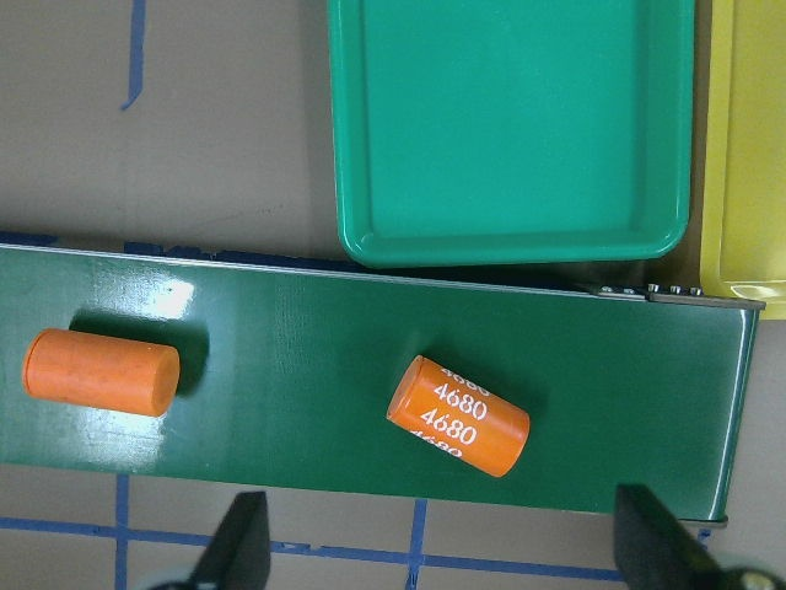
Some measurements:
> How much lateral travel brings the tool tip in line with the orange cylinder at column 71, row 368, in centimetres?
21.5 centimetres left
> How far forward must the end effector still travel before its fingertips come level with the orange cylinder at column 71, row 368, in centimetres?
approx. 19.5 centimetres
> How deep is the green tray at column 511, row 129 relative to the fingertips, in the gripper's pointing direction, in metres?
approx. 0.281 metres
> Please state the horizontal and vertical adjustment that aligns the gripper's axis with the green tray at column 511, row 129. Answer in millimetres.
73 millimetres right / 150 millimetres up
